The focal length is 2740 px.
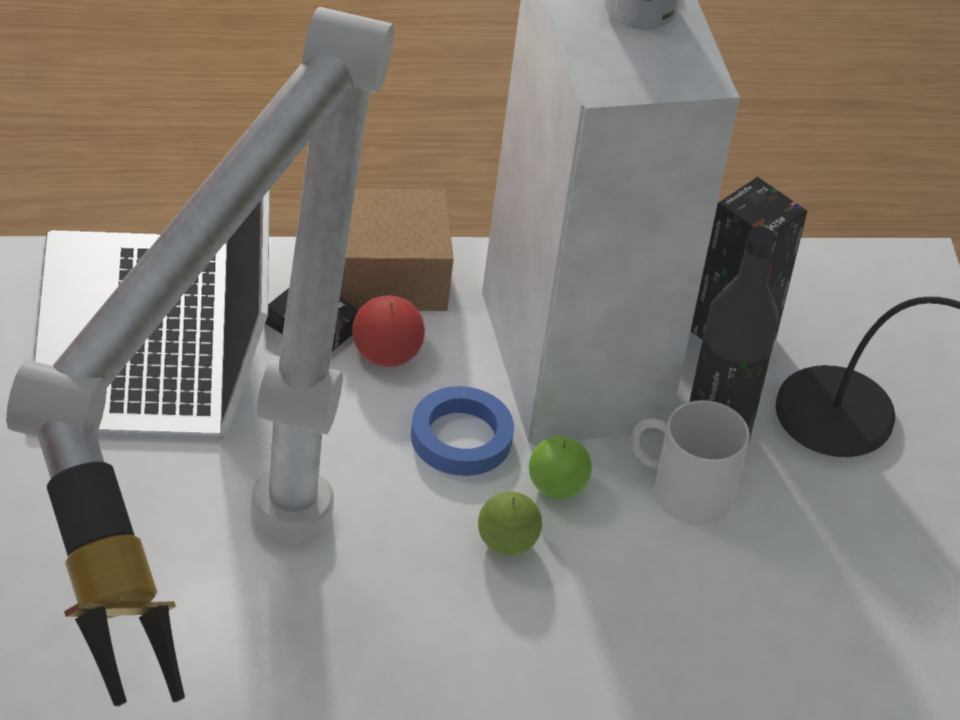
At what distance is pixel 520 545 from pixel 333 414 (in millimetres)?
251

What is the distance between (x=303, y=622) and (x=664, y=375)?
1.617 ft

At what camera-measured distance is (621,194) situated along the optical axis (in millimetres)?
2793

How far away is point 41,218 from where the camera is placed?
4.209m

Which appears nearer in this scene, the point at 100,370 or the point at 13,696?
the point at 100,370

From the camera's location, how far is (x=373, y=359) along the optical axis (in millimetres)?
3075

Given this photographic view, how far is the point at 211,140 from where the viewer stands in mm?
4372

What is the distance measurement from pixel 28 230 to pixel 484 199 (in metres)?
0.715

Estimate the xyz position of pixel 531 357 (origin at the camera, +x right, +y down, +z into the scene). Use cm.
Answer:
(5.6, -0.3, 299.5)

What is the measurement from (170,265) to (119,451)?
0.518 metres

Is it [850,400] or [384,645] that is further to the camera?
[850,400]

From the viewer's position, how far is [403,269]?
3125 mm

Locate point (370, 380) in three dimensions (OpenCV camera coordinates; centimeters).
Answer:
(-12.3, 2.3, 309.0)

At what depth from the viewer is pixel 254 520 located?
291.4 cm

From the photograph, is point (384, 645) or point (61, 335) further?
point (61, 335)

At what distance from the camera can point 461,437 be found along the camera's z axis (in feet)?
9.981

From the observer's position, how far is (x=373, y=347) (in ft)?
10.045
